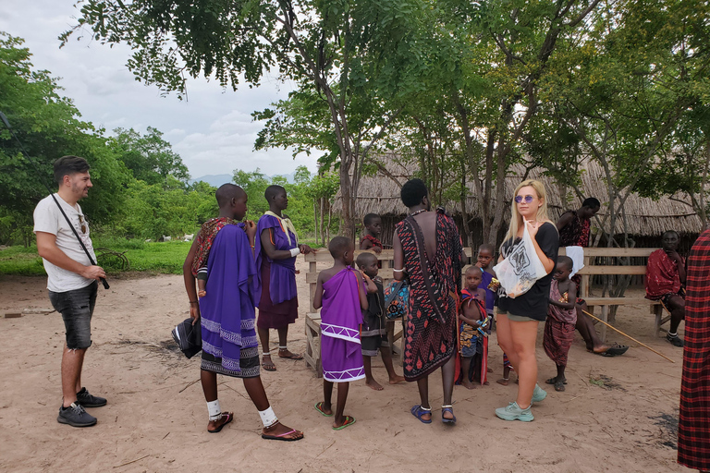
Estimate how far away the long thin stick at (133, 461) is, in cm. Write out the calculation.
Edge pixels: (112, 468), (150, 455)
Real span ≈ 27.3 cm
Apparent span = √((150 - 112)² + (468 - 455)²) = 40 px
Focal length ≈ 430 px
Depth = focal length · real span / apparent span = 430 · 27.3 / 40 = 293.5 cm
